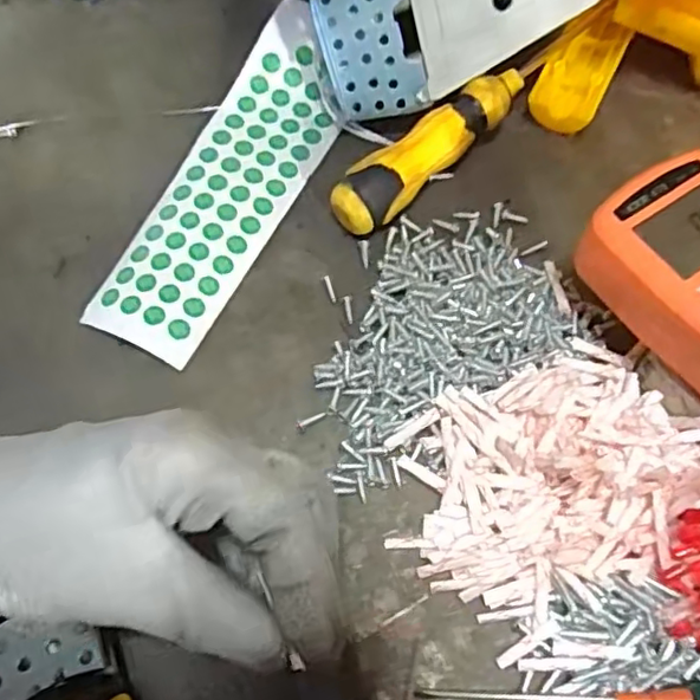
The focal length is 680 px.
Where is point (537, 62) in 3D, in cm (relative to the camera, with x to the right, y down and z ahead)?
(9.7, -14.7, 36.1)

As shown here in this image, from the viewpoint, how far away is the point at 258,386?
30.8 centimetres

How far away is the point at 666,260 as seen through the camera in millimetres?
256

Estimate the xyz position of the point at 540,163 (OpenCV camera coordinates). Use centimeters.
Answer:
(10.0, -9.6, 36.2)

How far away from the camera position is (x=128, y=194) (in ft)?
1.155

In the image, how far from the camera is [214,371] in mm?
309

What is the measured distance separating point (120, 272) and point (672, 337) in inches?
9.65

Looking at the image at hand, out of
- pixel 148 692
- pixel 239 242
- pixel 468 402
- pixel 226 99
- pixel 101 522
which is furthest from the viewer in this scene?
pixel 226 99

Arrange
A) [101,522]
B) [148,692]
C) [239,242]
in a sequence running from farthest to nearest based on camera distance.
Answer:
[239,242], [148,692], [101,522]

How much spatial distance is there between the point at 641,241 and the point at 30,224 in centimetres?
28.5

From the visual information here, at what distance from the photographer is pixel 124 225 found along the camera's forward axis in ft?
1.137

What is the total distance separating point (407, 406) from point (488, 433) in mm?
37

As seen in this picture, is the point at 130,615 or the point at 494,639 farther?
the point at 494,639

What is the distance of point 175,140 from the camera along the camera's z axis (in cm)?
36.5

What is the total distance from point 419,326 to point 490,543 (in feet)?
0.335

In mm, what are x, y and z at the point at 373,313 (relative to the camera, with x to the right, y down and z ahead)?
(11, -16, 320)

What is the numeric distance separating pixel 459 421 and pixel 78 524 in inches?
6.27

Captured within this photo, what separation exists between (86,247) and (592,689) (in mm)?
301

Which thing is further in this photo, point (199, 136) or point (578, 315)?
point (199, 136)

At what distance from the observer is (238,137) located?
0.365m

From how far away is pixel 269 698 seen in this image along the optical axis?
25.4 centimetres

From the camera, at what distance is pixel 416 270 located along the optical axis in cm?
32.8
